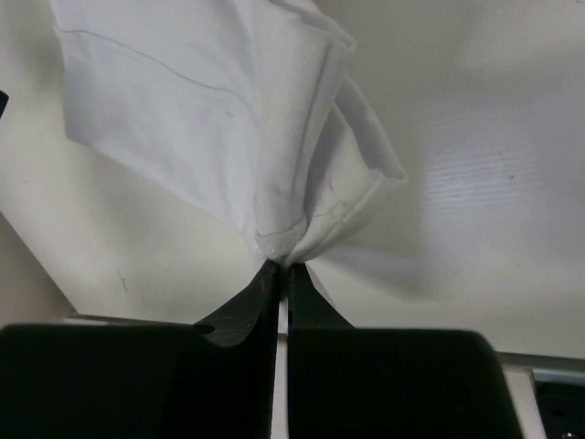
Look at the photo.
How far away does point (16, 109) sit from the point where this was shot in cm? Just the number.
40.1

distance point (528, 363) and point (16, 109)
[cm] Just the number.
54.3

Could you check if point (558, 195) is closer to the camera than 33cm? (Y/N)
Y

